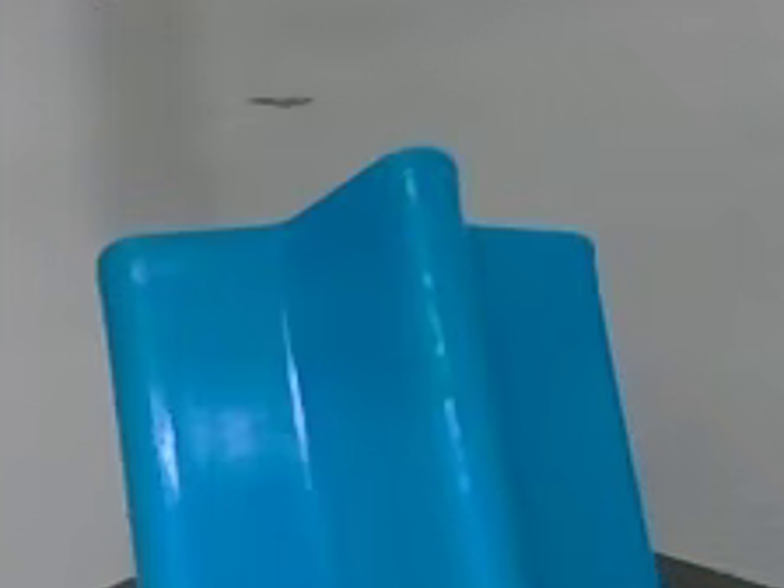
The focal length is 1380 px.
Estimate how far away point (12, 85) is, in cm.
13.3
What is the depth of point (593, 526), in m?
0.081
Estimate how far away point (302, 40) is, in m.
0.134
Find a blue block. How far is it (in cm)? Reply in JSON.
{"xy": [369, 397], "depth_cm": 7.7}
